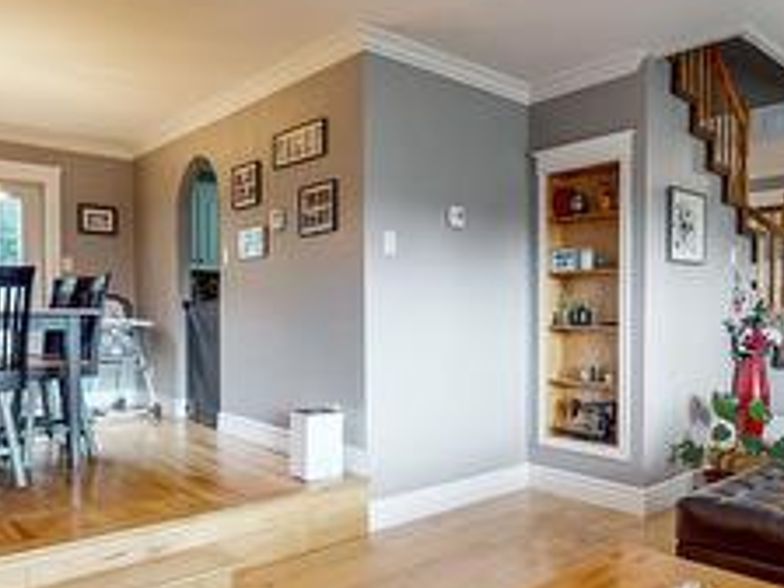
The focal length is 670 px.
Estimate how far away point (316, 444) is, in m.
3.37
